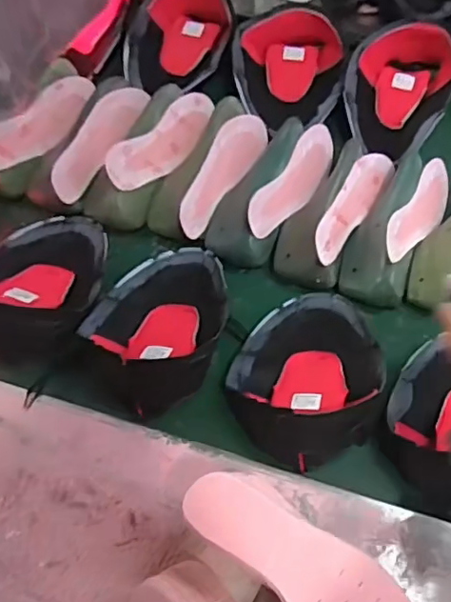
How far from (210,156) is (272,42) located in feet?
0.951

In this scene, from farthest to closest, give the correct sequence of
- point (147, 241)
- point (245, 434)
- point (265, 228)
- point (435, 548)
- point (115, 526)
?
1. point (147, 241)
2. point (265, 228)
3. point (245, 434)
4. point (115, 526)
5. point (435, 548)

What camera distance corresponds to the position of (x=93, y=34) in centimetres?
107.8

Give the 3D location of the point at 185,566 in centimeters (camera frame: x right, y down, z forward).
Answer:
(-4.1, 26.1, 51.6)

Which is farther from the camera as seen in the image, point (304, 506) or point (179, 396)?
point (179, 396)

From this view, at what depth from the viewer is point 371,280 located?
2.419 feet

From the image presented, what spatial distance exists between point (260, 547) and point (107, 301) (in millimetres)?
426

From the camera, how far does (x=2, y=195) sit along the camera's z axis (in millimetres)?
951

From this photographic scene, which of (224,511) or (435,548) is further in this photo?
(435,548)

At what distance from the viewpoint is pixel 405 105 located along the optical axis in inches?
36.96

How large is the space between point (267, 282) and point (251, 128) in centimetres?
23.9

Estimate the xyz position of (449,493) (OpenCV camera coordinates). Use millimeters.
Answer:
(260, 224, 579)

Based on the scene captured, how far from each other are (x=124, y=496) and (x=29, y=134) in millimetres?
567

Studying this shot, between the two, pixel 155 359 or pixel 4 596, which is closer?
pixel 4 596

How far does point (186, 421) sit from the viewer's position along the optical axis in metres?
0.709

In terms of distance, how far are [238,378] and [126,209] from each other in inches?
12.31

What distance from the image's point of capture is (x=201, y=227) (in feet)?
2.699

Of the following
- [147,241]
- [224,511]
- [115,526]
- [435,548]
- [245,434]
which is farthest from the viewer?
[147,241]

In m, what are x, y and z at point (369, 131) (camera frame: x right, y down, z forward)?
(0.242, -0.265, 0.946)

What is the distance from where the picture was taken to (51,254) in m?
0.880

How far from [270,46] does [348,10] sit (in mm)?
184

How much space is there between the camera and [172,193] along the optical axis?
0.862 meters

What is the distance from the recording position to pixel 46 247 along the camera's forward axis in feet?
2.906
